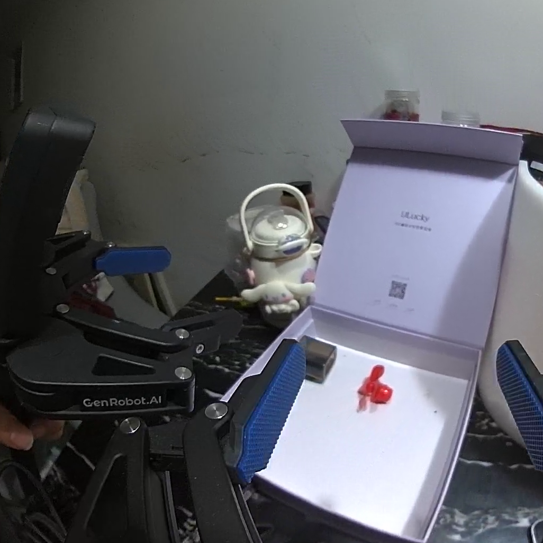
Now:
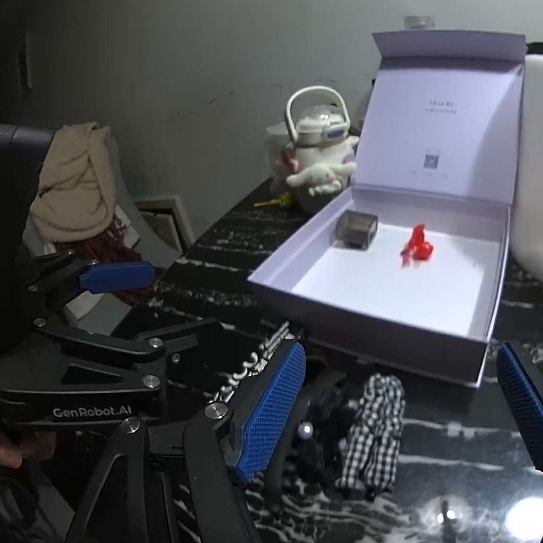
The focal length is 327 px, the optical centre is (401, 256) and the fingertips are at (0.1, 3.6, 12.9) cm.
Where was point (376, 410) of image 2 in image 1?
out of view
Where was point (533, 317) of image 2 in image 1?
[490, 478]
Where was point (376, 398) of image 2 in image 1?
out of view
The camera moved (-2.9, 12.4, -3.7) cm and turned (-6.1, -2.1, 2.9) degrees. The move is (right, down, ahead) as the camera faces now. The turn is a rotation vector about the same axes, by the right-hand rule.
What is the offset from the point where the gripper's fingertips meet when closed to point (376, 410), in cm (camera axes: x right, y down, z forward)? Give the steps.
Match in image 1: out of view, so can't triangulate
Estimated depth ≈ 20.9 cm
Right of the camera ≈ -1.7 cm
Down from the camera ≈ 10.8 cm
From the fingertips = (right, down, depth) − fingertips = (-1.7, 10.8, 20.9) − (0.1, 3.6, 12.9) = (-1.8, 7.2, 8.0) cm
Between the fingers? no
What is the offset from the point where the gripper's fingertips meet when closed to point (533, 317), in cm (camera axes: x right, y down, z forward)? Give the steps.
Match in image 1: (490, 478)
Lens distortion: too large to triangulate
Estimated depth ≈ 31.5 cm
Right of the camera ≈ 13.6 cm
Down from the camera ≈ 6.3 cm
From the fingertips = (right, down, depth) − fingertips = (13.6, 6.3, 31.5) − (0.1, 3.6, 12.9) = (13.5, 2.7, 18.6) cm
Between the fingers? no
